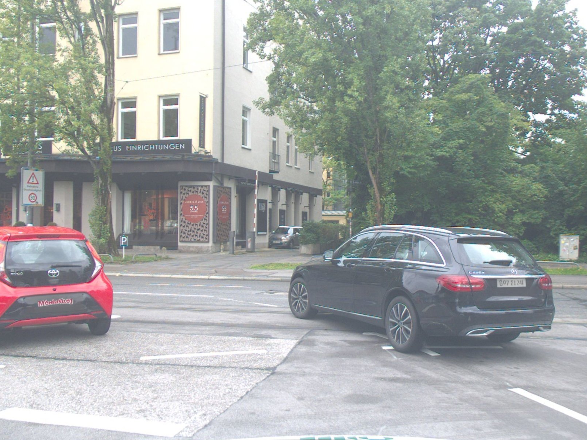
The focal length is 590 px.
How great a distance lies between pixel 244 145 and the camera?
34001 millimetres

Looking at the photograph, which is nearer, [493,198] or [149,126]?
[493,198]

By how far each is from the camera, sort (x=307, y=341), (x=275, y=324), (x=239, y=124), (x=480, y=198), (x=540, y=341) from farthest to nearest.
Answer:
(x=239, y=124), (x=480, y=198), (x=275, y=324), (x=307, y=341), (x=540, y=341)

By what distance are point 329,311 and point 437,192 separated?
18.5m

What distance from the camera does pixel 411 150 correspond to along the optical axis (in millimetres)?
25519

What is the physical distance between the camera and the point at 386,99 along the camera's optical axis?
19.6 meters

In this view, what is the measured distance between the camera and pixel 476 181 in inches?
988

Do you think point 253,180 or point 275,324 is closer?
point 275,324

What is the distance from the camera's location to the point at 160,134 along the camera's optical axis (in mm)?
31496

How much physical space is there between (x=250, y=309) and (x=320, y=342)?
3.19m

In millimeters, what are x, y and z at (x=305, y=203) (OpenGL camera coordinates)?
(959, 1267, -46935)

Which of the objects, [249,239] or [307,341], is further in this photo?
[249,239]

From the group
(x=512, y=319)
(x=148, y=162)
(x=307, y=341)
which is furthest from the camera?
(x=148, y=162)

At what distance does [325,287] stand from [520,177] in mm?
19979

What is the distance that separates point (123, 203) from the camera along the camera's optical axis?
3280 centimetres

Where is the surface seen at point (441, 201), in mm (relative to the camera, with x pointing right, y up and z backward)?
(6649, 813, -26384)

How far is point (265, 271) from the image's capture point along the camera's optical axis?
802 inches

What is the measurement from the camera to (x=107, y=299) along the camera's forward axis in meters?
7.75

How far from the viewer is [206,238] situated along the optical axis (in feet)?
99.8

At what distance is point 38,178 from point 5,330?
21.7 m

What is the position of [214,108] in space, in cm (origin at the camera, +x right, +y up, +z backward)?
(-402, 542, -3033)

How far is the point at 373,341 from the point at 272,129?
3356cm

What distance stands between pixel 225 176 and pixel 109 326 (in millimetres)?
23438
